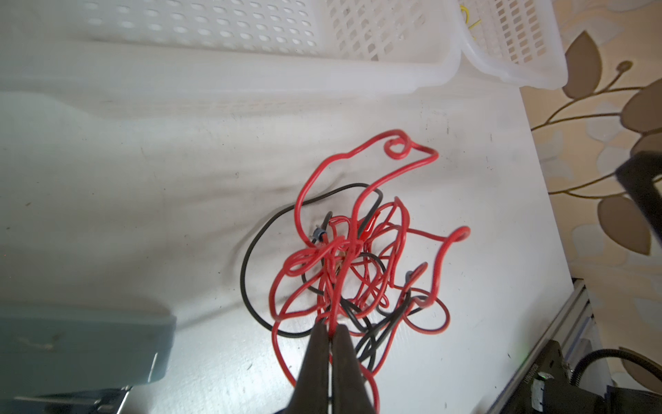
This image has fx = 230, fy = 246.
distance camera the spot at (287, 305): Roughly 179 mm.
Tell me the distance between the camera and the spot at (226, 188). Maybe 174 mm.
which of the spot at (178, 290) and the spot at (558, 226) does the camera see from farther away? The spot at (558, 226) is further away.
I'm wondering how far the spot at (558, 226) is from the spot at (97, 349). They're about 744 mm apart.
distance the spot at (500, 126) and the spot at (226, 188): That's roughly 460 mm.
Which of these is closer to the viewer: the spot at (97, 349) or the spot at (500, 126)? The spot at (97, 349) sits closer.
